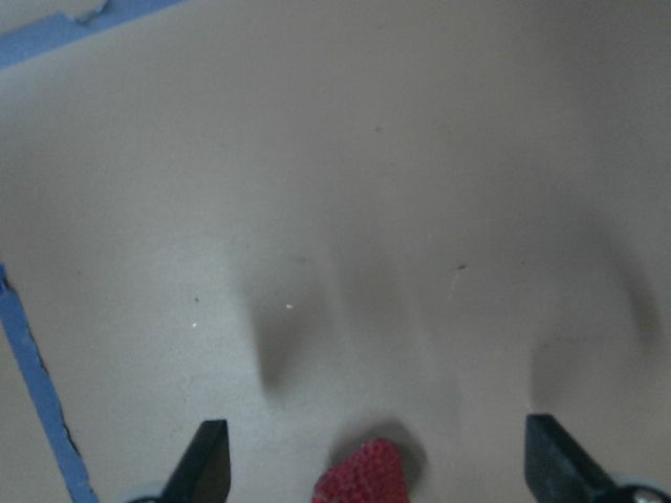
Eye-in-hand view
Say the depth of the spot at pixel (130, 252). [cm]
Around 16.3 centimeters
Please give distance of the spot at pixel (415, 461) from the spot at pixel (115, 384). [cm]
Around 10.8 centimeters
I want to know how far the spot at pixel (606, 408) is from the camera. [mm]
Around 159 millimeters
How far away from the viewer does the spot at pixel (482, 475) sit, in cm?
Around 16.6 centimeters
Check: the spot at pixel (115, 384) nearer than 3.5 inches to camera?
No
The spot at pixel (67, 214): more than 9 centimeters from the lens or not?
Yes
